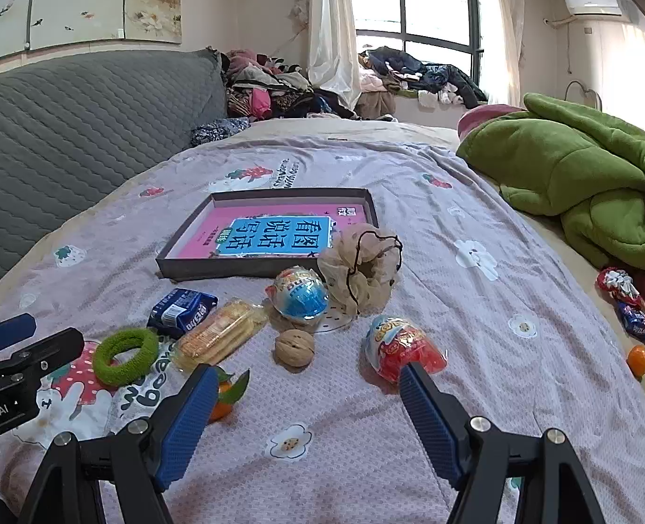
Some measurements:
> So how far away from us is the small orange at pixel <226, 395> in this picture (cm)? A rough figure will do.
about 17cm
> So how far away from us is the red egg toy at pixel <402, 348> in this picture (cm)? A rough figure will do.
about 20cm
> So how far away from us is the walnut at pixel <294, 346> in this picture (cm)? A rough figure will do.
about 23cm
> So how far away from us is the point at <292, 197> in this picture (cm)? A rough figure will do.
about 52cm
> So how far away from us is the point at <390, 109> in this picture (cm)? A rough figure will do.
about 243cm
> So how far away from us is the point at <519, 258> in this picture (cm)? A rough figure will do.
about 38cm
